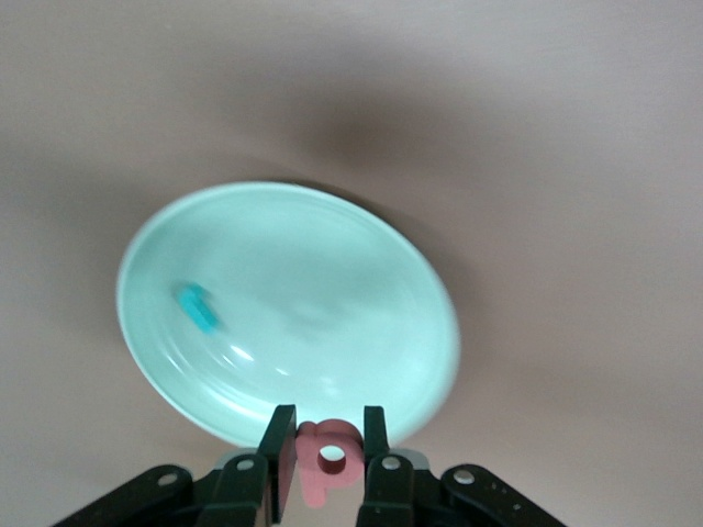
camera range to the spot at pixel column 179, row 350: 28.0 centimeters
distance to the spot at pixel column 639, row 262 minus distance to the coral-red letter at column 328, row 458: 7.4 centimeters
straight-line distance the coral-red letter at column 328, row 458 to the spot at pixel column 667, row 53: 22.0 centimeters
